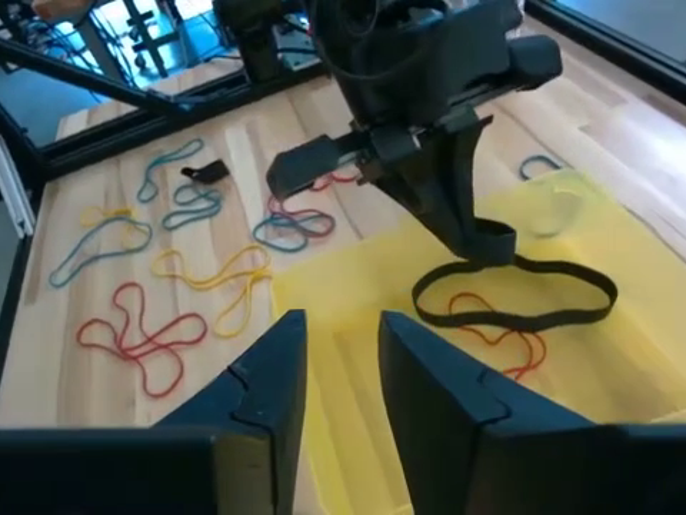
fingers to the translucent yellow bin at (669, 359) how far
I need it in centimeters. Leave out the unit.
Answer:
30.8
